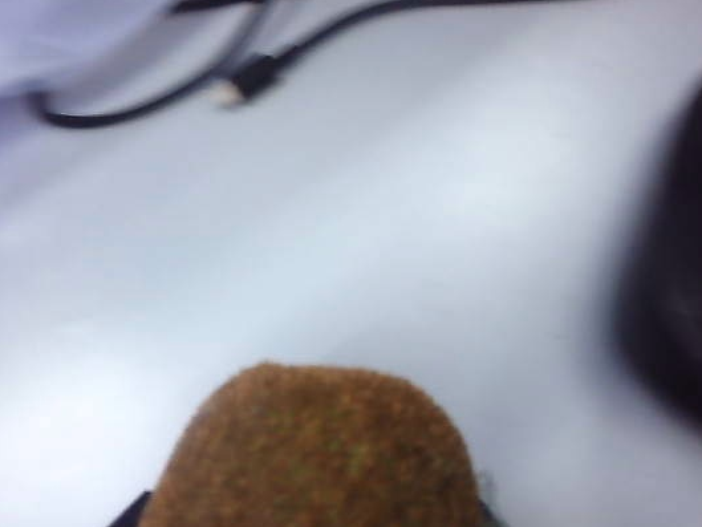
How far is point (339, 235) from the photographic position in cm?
17.4

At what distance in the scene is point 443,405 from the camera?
0.14 m

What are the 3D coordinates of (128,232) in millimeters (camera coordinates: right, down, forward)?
(-69, -9, 189)

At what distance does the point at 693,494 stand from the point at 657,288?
1.82 inches

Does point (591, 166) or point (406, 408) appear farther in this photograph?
point (591, 166)

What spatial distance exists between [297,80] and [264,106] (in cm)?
1.6

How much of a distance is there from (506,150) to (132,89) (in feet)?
0.46

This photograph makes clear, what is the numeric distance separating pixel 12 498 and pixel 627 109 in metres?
0.20

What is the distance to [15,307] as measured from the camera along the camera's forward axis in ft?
0.59

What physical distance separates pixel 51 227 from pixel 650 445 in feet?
0.59

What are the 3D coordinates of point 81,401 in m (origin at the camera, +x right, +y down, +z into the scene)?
(-0.070, 0.036, 0.158)

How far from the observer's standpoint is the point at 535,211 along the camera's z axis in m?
0.17

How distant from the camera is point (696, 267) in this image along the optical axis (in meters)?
0.11

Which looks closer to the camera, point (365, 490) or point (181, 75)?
point (365, 490)

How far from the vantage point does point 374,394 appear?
80 millimetres

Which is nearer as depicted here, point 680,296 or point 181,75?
point 680,296

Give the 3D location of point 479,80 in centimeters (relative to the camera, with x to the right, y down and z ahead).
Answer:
(4.3, -6.1, 20.1)

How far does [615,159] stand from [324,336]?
9.7 cm

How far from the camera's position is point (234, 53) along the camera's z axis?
0.758 feet

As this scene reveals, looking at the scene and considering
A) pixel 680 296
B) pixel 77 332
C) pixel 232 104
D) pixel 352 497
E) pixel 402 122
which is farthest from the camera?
pixel 232 104

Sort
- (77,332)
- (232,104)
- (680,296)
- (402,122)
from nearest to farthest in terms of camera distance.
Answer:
(680,296)
(77,332)
(402,122)
(232,104)

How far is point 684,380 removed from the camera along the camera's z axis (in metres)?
0.10

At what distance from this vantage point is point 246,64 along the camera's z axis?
0.710 ft
